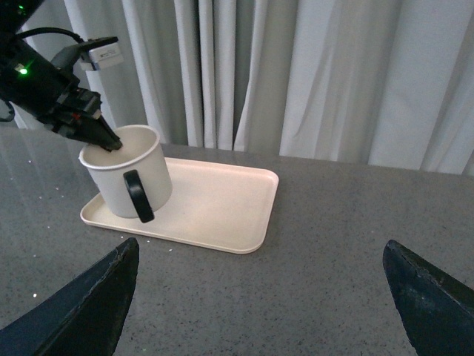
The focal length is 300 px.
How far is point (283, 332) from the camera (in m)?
0.321
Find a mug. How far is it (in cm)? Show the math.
Position in the image: (130, 176)
Opposite edges: (101, 192), (163, 158)
Apparent size = √((163 − 101)² + (192 − 158)²) = 71 px
True size ≈ 9.0 cm
Depth = focal length × true size ÷ apparent size = 300 × 9.0 ÷ 71 = 38.0 cm
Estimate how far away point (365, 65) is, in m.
0.533
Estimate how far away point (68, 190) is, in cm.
56.5
